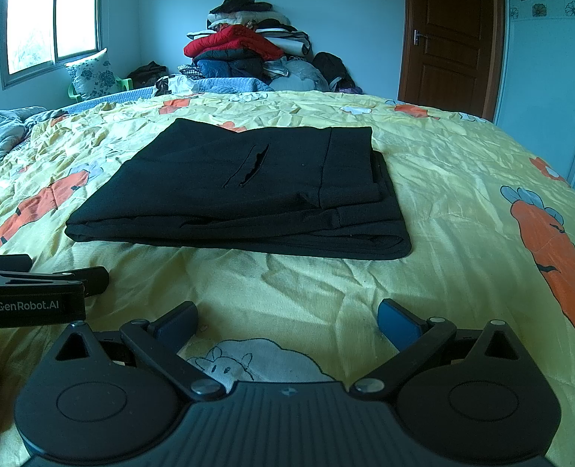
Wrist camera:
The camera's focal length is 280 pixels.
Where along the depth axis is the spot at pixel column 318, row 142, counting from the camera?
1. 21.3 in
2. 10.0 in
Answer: 2
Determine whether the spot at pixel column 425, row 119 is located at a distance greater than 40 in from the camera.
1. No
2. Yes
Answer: 1
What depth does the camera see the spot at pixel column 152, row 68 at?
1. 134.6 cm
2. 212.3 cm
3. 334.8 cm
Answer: 2
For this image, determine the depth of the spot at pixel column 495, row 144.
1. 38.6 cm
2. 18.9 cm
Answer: 1
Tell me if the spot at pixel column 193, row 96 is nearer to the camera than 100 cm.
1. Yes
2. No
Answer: 1
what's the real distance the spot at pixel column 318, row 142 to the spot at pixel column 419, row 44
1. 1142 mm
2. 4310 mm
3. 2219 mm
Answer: 3
